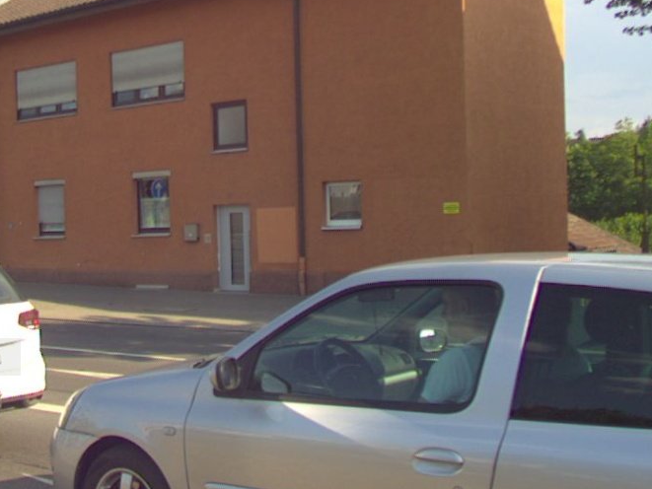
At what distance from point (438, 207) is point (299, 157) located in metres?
3.17

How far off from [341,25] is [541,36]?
4.95 m

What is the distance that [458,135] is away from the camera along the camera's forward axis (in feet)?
64.7

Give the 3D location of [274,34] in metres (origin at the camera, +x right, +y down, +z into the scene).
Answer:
(-1.11, -4.40, 21.56)

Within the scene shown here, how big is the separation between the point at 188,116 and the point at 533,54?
753 cm

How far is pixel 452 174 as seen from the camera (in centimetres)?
1979

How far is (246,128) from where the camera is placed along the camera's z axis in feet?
78.4

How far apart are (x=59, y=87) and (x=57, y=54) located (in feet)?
2.73

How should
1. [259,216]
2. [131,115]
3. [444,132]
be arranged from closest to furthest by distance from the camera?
1. [444,132]
2. [259,216]
3. [131,115]

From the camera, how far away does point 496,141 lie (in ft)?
68.6

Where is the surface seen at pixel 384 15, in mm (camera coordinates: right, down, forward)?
(1104, -4435, 20350)

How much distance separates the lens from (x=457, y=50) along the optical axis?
19.7 m

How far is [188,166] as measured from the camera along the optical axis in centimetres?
2280

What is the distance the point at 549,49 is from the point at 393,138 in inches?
216

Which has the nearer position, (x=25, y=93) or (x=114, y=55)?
(x=114, y=55)

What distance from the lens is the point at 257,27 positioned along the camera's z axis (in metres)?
21.8

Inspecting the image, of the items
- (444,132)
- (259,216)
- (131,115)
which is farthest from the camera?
(131,115)

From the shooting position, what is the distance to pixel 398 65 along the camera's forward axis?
2025 cm

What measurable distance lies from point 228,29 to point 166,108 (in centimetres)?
242

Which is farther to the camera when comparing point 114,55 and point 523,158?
point 114,55

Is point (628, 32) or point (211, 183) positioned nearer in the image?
point (628, 32)

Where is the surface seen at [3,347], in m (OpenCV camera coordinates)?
(-2.15, 0.69, 6.39)

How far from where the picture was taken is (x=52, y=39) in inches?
978
